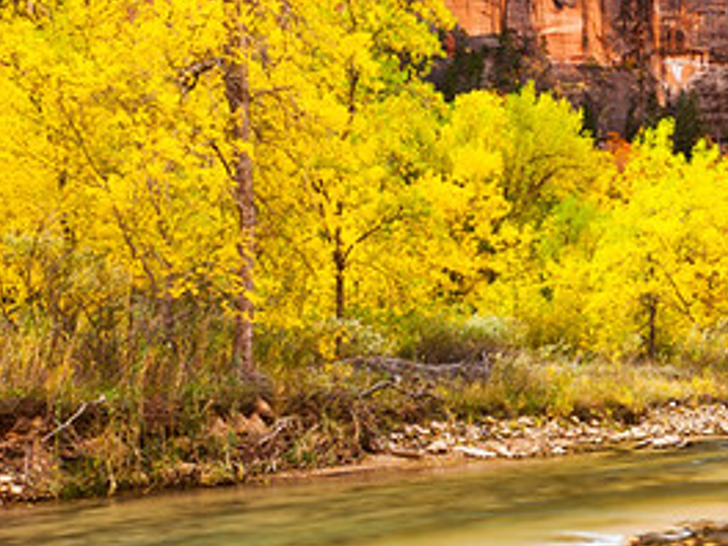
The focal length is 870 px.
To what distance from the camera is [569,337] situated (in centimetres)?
2056

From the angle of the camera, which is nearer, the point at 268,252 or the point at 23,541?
the point at 23,541

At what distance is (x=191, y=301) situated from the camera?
12.9m

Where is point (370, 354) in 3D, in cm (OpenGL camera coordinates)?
(17, -133, -1428)

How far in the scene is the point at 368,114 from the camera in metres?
15.0

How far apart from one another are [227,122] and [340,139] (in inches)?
72.3

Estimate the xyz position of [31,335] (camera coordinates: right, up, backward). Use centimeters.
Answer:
(-388, -78, -1131)

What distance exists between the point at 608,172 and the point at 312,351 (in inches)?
865

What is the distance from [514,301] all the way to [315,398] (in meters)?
9.89

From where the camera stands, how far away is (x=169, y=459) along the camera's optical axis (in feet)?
34.6

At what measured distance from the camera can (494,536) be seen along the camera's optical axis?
245 inches

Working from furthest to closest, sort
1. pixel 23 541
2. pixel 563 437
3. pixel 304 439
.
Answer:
pixel 563 437, pixel 304 439, pixel 23 541

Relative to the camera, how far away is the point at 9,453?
10165 millimetres

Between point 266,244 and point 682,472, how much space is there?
698 centimetres

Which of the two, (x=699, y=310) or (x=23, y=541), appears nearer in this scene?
(x=23, y=541)

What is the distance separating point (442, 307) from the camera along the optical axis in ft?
60.8

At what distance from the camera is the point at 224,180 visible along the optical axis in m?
11.8

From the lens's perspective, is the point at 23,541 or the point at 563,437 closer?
the point at 23,541

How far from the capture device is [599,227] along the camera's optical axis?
948 inches

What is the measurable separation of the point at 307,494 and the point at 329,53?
23.2 feet

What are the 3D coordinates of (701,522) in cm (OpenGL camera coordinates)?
(251, -186, -611)

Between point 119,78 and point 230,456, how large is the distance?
515cm

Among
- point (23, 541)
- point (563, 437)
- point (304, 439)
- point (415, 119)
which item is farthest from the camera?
point (415, 119)
